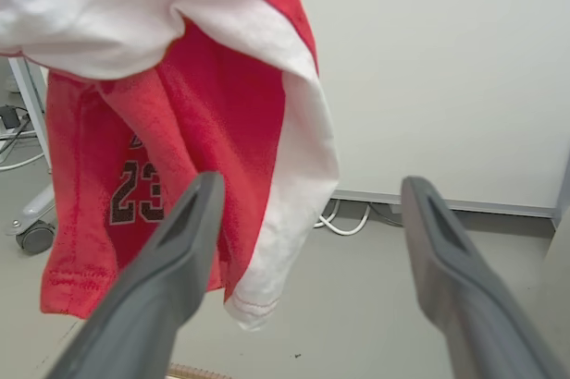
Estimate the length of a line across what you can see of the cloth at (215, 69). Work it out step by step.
Real size ≈ 9.6 cm
Opposite edges: (47, 124), (312, 38)
Apparent size = √((312 - 47)² + (124 - 38)²) = 279 px
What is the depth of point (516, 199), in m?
0.753
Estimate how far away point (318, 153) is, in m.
0.163
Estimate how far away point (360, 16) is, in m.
0.655
